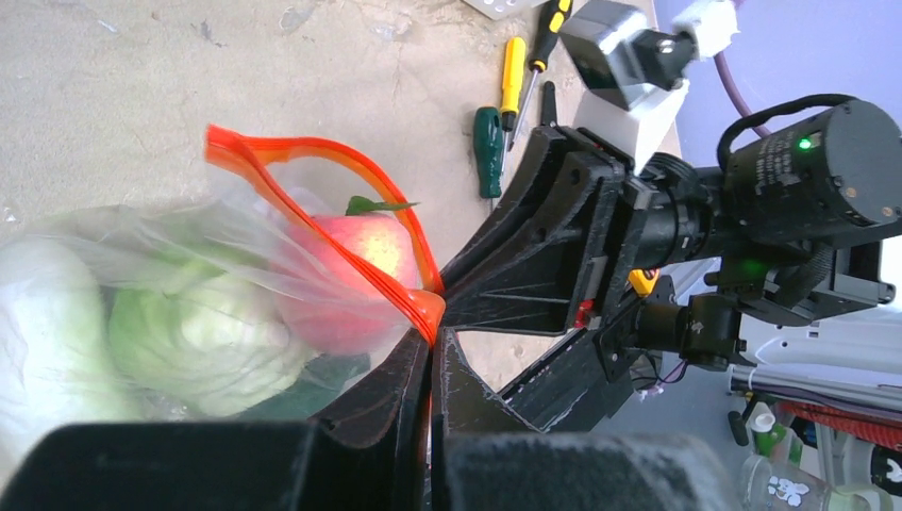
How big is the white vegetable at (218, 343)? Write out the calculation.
Actual span ≈ 9.8 cm
Opposite edges: (116, 296), (296, 379)
Span in the image = √((296 − 116)² + (379 − 296)²) = 198 px
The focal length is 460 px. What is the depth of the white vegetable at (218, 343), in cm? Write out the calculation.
Depth = focal length × actual span ÷ span in the image = 460 × 9.8 ÷ 198 = 22.8 cm
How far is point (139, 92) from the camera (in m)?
0.278
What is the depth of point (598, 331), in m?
0.569
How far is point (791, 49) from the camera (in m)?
0.625
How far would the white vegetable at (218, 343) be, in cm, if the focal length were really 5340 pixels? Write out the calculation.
Depth = focal length × actual span ÷ span in the image = 5340 × 9.8 ÷ 198 = 264.3 cm
